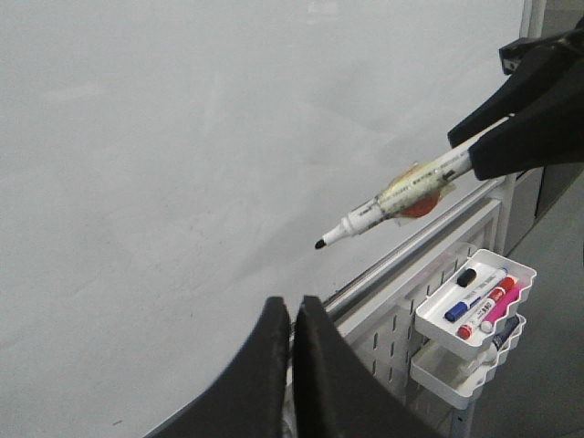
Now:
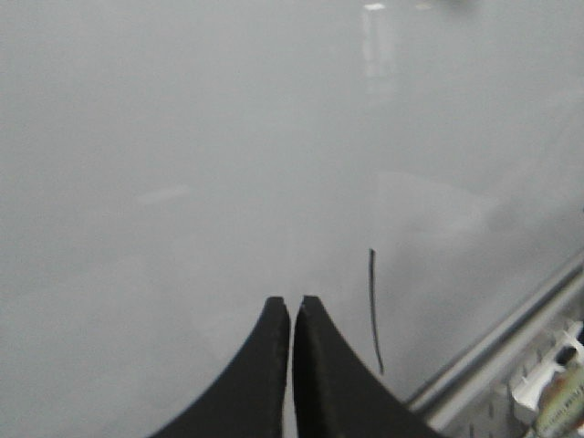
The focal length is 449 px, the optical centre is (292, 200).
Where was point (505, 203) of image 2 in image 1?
[423, 130]
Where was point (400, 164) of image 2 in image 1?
[323, 77]
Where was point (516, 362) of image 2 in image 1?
[421, 281]
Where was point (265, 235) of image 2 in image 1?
[176, 134]
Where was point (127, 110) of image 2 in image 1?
out of view
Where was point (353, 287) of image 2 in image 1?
[269, 198]
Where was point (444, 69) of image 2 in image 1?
out of view
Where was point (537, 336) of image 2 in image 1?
[441, 257]
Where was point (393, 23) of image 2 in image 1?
out of view
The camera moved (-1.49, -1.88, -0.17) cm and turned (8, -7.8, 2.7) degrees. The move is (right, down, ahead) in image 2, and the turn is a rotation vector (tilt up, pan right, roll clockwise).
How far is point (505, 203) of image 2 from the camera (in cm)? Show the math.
Same point in image 1: (423, 130)
Lens distortion: small
Without the rotation = (423, 130) rotated by (-8, 7.8, -2.7) degrees = (488, 184)
Disparity in y = 184 - 203 = -19 px
Pixels from centre = 184 - 200 = -16 px
Depth = (focal length * move down - pixels from centre * move ahead) / disparity = (449 * (-1.88) - (-16) * (-0.17)) / (-19) = (-844.12 - 2.72) / (-19) = -846.84 / (-19) = 44.6 cm
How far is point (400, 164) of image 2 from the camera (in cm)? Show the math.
Same point in image 1: (323, 77)
Lens distortion: small
Without the rotation = (323, 77) rotated by (-8, 7.8, -2.7) degrees = (379, 138)
Disparity in y = 138 - 164 = -26 px
Pixels from centre = 138 - 200 = -62 px
Depth = (focal length * move down - pixels from centre * move ahead) / disparity = (449 * (-1.88) - (-62) * (-0.17)) / (-26) = (-844.12 - 10.54) / (-26) = -854.66 / (-26) = 32.9 cm
